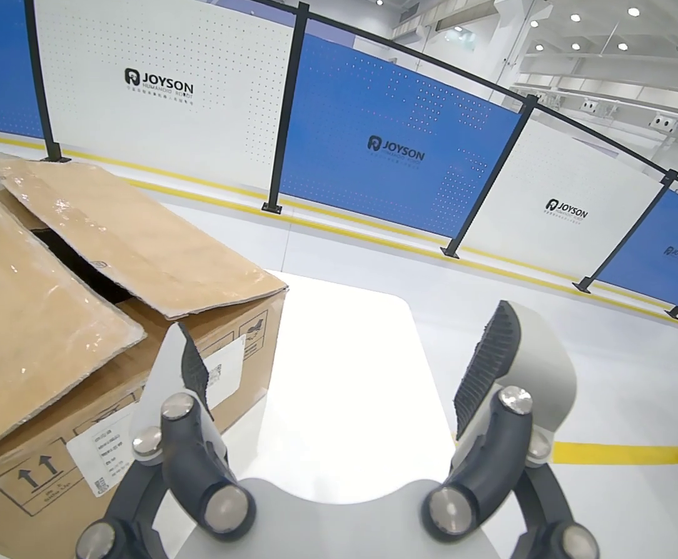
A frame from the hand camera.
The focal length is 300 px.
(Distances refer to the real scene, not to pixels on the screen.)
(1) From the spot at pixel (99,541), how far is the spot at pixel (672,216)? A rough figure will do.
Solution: 3.5 meters
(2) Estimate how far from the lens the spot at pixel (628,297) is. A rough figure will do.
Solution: 2.6 meters
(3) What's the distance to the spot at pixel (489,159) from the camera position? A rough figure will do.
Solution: 2.0 meters
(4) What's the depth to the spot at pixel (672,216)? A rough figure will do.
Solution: 2.2 meters
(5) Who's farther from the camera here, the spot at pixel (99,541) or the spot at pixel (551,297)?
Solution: The spot at pixel (551,297)
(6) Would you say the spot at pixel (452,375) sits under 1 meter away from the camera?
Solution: No
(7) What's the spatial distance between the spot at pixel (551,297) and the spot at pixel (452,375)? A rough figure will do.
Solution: 1.5 meters
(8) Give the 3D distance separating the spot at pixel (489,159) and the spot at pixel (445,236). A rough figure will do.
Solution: 0.6 meters
